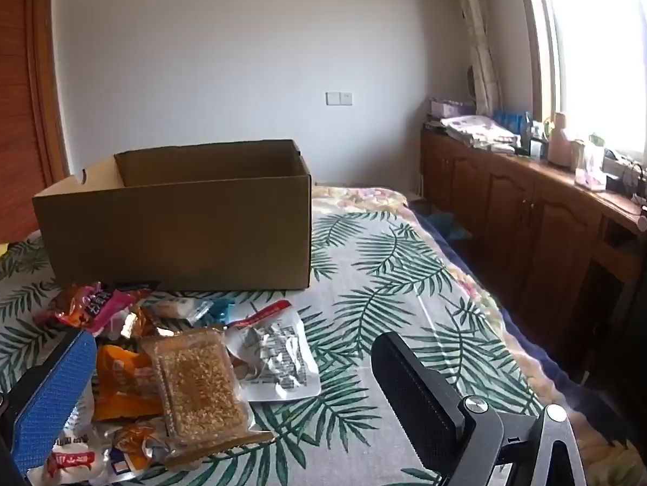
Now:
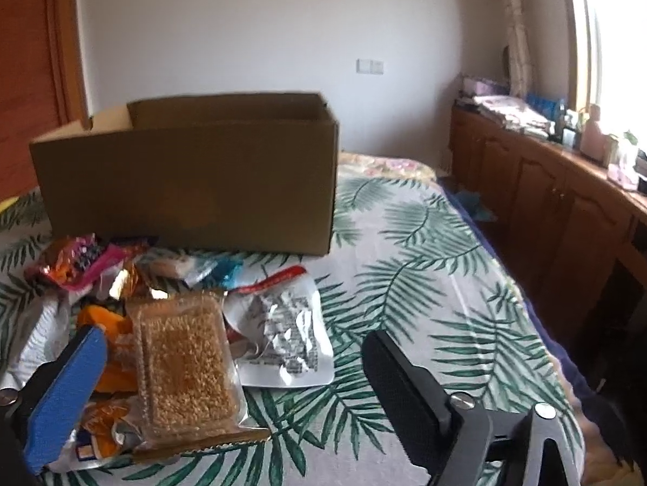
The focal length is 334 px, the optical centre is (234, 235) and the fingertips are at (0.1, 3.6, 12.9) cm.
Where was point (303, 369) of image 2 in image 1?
[295, 385]
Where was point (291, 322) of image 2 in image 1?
[281, 347]
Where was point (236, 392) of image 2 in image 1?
[244, 405]
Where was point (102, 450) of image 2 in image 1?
[135, 463]
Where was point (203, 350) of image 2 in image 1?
[212, 375]
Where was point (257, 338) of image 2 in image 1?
[255, 362]
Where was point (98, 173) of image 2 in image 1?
[99, 227]
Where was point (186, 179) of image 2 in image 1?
[180, 230]
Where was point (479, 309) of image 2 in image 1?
[444, 323]
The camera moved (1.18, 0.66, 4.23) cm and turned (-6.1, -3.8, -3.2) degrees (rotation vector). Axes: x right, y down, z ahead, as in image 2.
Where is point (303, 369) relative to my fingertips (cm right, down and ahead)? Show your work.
In image 1: (295, 385)
Lens distortion: too large to triangulate
Estimated depth ≈ 18.4 cm
Right of the camera ≈ 4.2 cm
Down from the camera ≈ 8.0 cm
From the fingertips = (right, down, depth) - fingertips = (4.2, 8.0, 18.4) - (0.1, 3.6, 12.9) = (4.1, 4.4, 5.5) cm
If I closed now, would that point be between the fingertips? no
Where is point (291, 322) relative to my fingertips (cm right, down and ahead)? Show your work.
In image 1: (281, 347)
Lens distortion: small
Corrected for the turn = (281, 347) rotated by (6.1, 3.8, 3.2) degrees = (297, 313)
Disparity in y = 313 - 322 = -9 px, too small to triangulate
Estimated depth ≈ 19.5 cm
Right of the camera ≈ 3.5 cm
Down from the camera ≈ 5.3 cm
From the fingertips = (right, down, depth) - fingertips = (3.5, 5.3, 19.5) - (0.1, 3.6, 12.9) = (3.4, 1.7, 6.6) cm
If I closed now, would that point be between the fingertips? no
